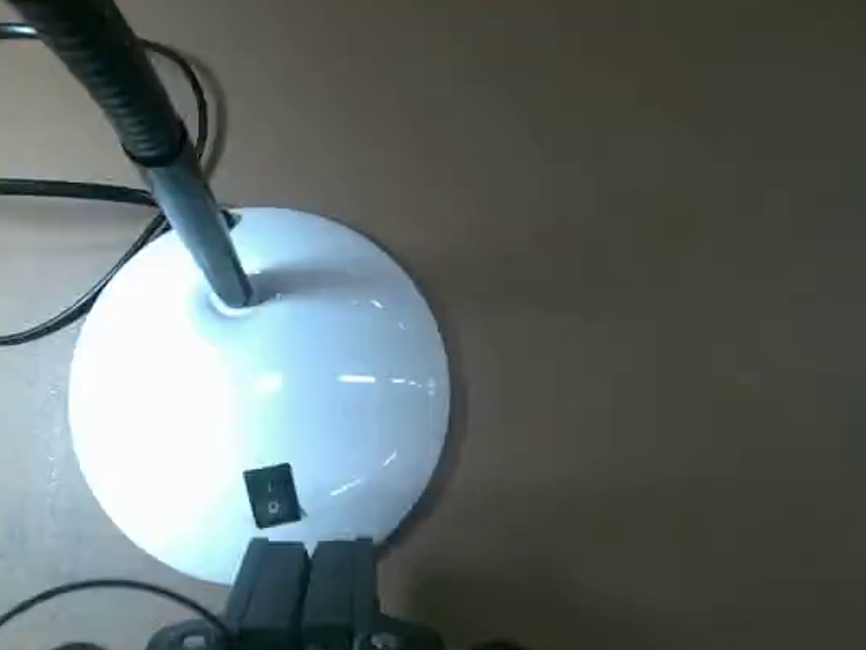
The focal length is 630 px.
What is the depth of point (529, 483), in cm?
23.8
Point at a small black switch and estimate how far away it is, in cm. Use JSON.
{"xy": [271, 496], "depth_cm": 21.1}
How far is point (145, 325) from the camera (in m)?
0.23
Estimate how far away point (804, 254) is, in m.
0.25
